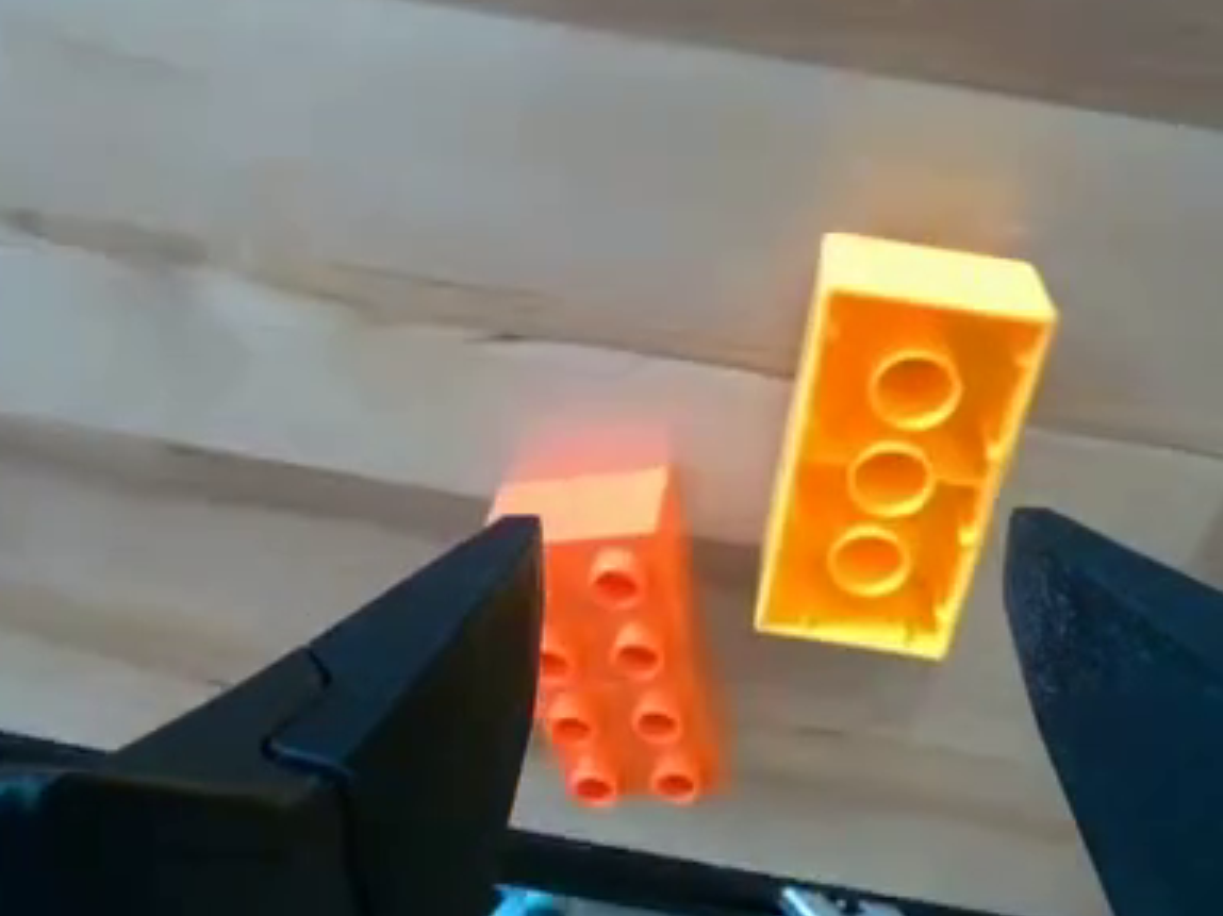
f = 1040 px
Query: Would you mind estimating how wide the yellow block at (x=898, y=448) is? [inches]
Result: ~1.3 in
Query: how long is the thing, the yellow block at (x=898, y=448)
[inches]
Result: ~2.5 in
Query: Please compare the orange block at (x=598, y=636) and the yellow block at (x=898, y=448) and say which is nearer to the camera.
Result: the yellow block
